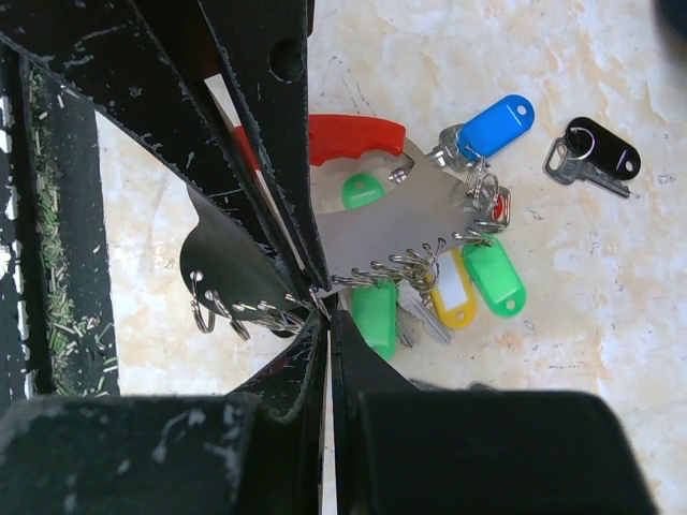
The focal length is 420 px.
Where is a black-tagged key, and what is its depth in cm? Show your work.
Position in the image: (590, 140)
Edge pixels: (567, 128), (639, 171)
Apparent size = sqrt((639 - 567)^2 + (171 - 128)^2) = 84 px
True size: about 4.9 cm
Distance = focal length * true size / apparent size = 420 * 4.9 / 84 = 24.5 cm
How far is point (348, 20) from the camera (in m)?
0.226
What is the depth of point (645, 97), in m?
0.238
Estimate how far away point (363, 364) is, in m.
0.093
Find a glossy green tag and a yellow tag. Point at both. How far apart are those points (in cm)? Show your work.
Glossy green tag: pixel (492, 273), depth: about 22.5 cm
Yellow tag: pixel (454, 299), depth: about 22.5 cm
Offset in the image plane: about 2.5 cm
Depth offset = 22.5 - 22.5 = 0.0 cm
Straight-line distance = sqrt(offset in the image plane^2 + depth offset^2) = sqrt(2.5^2 + 0.0^2) = 2.5 cm
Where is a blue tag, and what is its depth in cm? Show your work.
Position in the image: (507, 120)
Edge pixels: (484, 111), (507, 144)
Apparent size = sqrt((507 - 484)^2 + (144 - 111)^2) = 40 px
True size: about 2.1 cm
Distance = focal length * true size / apparent size = 420 * 2.1 / 40 = 22.1 cm
